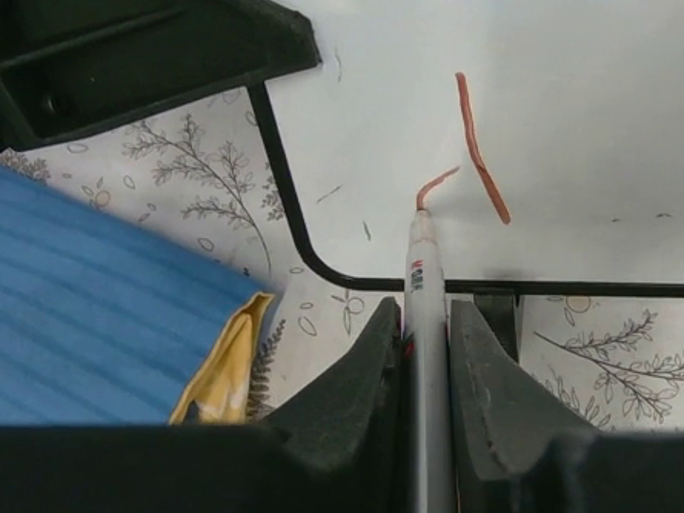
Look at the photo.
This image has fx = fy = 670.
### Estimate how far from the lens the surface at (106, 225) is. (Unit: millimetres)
291 mm, roughly.

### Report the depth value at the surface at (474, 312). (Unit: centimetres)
Somewhere near 13.2 cm.

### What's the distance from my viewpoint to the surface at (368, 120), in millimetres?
Its depth is about 196 mm.

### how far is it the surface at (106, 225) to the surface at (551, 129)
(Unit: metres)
Looks like 0.192 m.

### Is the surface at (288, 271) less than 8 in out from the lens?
no

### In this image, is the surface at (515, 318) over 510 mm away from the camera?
no

